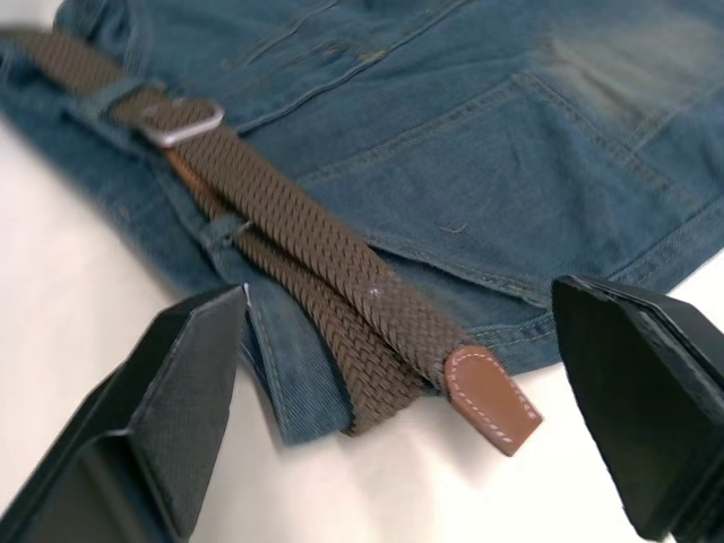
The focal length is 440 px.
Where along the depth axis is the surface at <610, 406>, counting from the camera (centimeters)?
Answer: 7.8 cm.
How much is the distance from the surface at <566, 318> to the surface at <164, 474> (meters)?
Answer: 0.080 m.
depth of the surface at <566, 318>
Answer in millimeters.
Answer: 93 mm.
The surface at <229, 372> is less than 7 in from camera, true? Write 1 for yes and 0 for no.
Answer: 1
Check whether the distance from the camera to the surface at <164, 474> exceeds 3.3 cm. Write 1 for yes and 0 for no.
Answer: 1
